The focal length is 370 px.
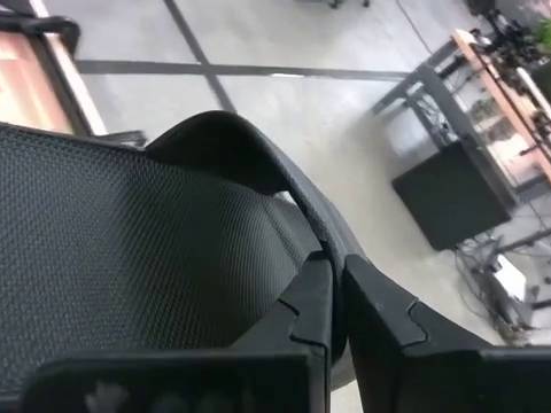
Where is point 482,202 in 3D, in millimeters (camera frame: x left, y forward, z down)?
(-1284, 2202, -25)

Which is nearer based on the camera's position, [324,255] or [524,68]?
[324,255]

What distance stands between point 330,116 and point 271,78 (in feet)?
1.583

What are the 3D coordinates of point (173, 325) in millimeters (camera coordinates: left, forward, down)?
(35, 134, 41)

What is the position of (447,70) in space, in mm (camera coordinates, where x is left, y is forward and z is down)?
(-1273, 2650, -1009)

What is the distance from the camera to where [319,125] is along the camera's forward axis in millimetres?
2443

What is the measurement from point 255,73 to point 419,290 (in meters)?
1.680

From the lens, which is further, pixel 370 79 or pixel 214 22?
pixel 370 79

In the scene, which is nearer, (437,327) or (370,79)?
(437,327)

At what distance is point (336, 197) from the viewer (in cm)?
221.1

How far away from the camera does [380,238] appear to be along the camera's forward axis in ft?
7.469

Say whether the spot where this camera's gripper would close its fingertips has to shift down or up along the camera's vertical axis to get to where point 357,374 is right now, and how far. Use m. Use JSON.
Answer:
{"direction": "down", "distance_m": 0.021}

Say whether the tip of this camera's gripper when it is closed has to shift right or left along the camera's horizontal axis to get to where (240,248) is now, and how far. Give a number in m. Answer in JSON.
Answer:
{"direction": "left", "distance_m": 0.034}

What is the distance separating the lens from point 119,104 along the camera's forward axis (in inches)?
65.38

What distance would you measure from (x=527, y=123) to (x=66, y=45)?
256.0cm

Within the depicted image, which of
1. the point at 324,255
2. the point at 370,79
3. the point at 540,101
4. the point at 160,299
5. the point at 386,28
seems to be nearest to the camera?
the point at 324,255

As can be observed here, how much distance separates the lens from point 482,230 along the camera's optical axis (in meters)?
2.265

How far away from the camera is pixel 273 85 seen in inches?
92.35

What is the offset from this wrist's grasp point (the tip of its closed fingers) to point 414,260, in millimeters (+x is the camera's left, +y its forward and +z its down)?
(-893, 2264, 338)

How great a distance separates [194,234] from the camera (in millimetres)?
151

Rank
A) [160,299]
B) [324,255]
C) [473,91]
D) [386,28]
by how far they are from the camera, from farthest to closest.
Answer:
[386,28] > [473,91] > [160,299] > [324,255]

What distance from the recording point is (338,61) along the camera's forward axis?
298.9 cm

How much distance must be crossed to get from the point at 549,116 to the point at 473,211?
0.844m

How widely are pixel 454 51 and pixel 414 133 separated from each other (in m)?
0.838

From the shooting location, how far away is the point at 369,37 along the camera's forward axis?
3.559m

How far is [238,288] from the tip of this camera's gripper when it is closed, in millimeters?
54

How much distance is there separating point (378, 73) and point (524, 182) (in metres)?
1.596
